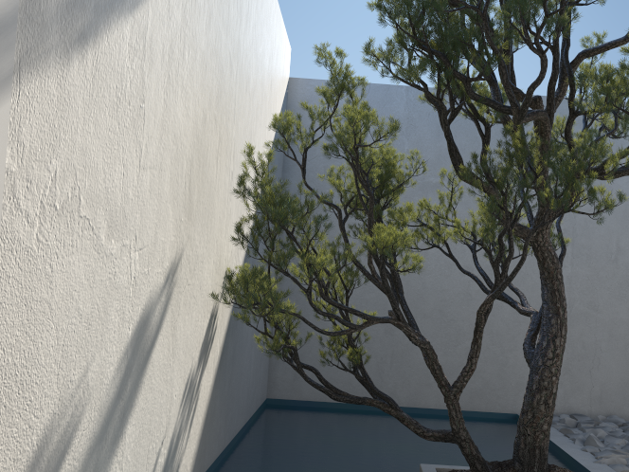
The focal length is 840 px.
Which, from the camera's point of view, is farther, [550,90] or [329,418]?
[329,418]

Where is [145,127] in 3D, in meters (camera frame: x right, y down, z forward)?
(-0.54, -0.34, 2.74)

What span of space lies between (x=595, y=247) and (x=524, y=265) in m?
0.64

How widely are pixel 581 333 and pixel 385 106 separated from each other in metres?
2.58

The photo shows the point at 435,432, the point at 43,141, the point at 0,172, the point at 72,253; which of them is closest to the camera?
the point at 0,172

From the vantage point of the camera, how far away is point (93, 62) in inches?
86.6

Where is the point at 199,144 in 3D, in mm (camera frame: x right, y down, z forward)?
(-483, -385, 3614)

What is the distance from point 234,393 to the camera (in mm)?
5150

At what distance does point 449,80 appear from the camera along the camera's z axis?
11.9 ft

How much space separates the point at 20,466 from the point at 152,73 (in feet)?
4.52

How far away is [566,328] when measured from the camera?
4177 millimetres

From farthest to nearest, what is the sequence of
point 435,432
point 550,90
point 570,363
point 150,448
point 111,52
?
1. point 570,363
2. point 435,432
3. point 550,90
4. point 150,448
5. point 111,52

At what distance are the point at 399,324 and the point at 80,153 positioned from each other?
82.4 inches

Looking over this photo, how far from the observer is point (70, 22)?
2.02 meters

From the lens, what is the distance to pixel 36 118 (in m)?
1.86

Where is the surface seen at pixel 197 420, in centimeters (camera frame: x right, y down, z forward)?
(-55, 87, 396)

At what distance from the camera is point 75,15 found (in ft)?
6.74

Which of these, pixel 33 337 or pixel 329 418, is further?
pixel 329 418

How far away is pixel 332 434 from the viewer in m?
5.82

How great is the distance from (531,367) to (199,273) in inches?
67.4

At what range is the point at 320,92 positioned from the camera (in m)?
4.43

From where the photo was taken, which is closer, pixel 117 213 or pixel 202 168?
pixel 117 213

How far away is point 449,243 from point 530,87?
12.8ft
